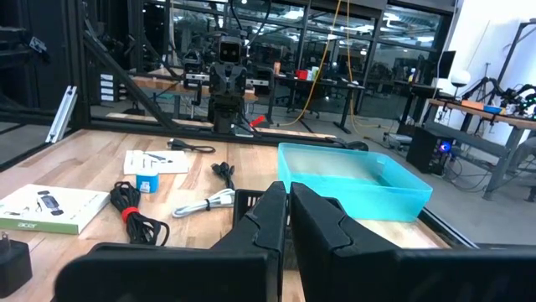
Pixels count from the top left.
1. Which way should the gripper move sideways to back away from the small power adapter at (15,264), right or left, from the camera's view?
right
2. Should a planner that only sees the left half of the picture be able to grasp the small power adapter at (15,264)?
yes
